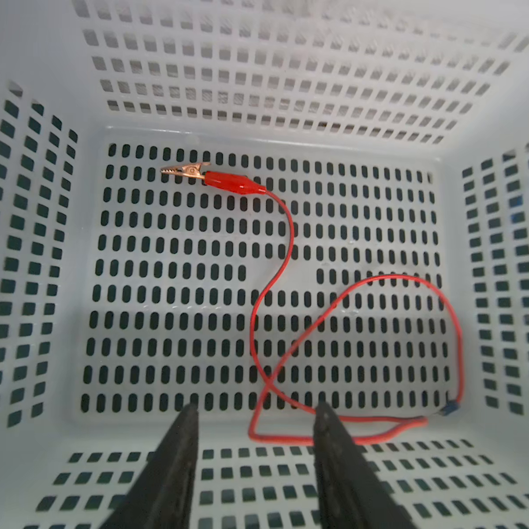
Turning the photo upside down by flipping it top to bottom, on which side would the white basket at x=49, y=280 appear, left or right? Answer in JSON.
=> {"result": "left"}
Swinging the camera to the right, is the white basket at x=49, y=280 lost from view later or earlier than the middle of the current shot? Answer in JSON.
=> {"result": "earlier"}
